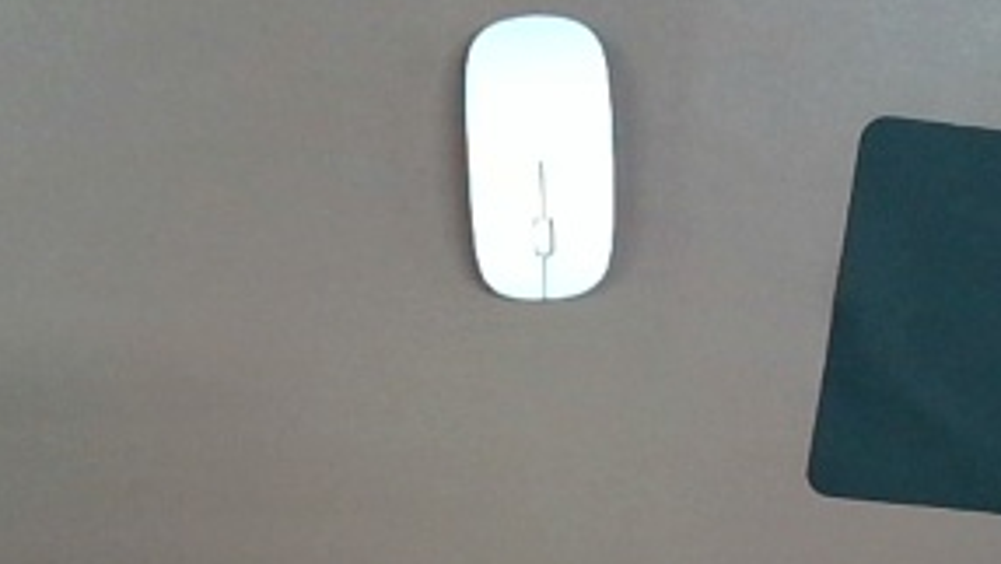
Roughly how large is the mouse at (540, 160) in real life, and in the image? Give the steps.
True size ≈ 11.3 cm
Edges: (540, 15), (540, 299)
Size in pixels = 299 - 15 = 284 px
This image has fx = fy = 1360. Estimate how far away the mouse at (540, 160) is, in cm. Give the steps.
Depth = focal length × true size / size in pixels = 1360 × 11.3 / 284 = 54.1 cm
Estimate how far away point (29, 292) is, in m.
0.564
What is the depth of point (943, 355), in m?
0.585
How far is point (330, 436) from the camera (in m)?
0.583
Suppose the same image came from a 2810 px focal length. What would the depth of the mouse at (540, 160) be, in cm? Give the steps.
Depth = focal length × true size / size in pixels = 2810 × 11.3 / 284 = 111.8 cm
